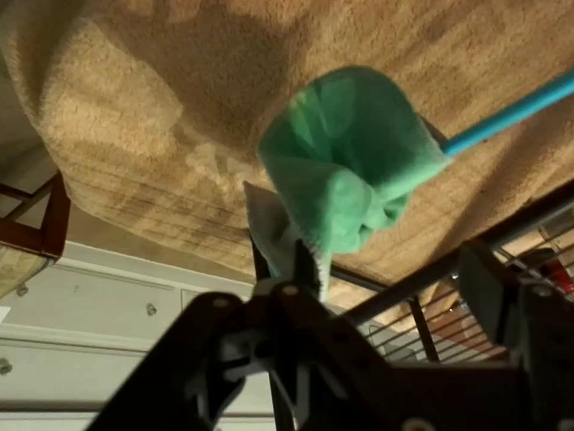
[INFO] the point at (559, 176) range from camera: 46 centimeters
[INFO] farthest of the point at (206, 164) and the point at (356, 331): The point at (206, 164)
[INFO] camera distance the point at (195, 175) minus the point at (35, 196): -88 centimeters
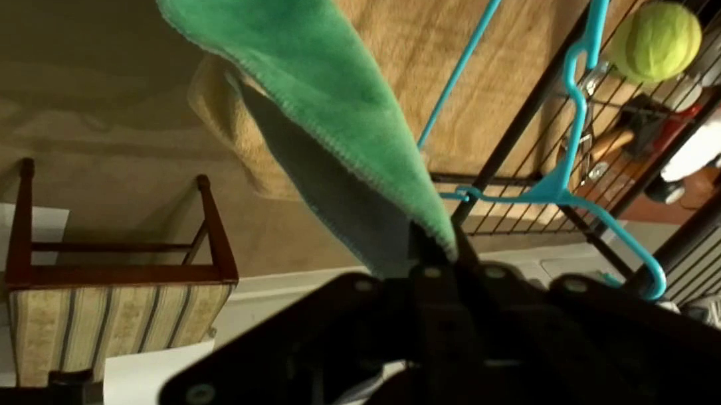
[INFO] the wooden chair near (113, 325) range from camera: 121 centimeters
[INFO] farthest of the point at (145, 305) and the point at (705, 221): The point at (145, 305)
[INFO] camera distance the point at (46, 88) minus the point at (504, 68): 61 centimeters
